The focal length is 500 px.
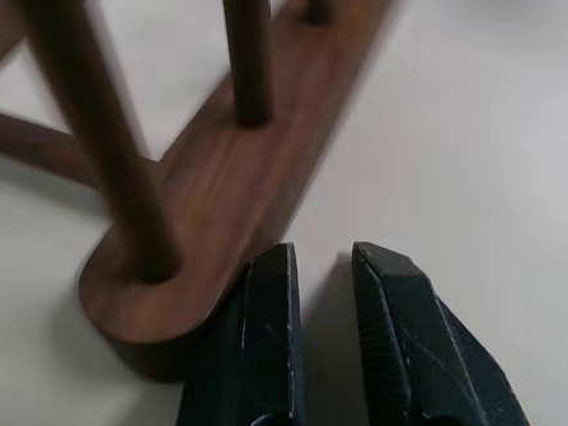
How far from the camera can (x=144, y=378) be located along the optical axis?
0.090 metres

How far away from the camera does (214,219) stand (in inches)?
3.61

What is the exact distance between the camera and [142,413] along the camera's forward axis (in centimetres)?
8.7

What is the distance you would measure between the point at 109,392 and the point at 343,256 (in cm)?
5.3

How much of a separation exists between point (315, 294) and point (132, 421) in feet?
0.135

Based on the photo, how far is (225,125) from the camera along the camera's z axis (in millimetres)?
107

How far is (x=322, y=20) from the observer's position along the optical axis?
0.417ft

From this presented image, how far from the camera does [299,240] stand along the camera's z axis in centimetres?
10.9

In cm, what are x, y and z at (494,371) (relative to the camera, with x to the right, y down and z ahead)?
(2.8, 2.1, 6.7)

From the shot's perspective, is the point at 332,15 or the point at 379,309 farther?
the point at 332,15

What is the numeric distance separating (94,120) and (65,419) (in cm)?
5.6

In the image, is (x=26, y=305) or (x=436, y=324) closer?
(x=436, y=324)

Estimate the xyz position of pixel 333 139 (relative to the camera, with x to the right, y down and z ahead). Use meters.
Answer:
(0.012, -0.019, 0.127)

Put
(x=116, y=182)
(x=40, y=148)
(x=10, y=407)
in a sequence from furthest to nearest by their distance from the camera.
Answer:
1. (x=40, y=148)
2. (x=10, y=407)
3. (x=116, y=182)

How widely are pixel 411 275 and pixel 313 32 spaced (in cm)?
7.3

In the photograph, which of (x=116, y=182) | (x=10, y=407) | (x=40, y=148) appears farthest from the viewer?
(x=40, y=148)

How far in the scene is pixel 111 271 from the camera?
8.5 centimetres

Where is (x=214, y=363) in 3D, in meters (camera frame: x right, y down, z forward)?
(-0.009, 0.020, 0.068)

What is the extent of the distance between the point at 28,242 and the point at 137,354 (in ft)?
0.143

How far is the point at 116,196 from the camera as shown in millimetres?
68

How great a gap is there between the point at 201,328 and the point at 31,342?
0.038 m

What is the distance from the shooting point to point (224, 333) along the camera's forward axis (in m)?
0.073

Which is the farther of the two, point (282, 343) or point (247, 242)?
point (247, 242)
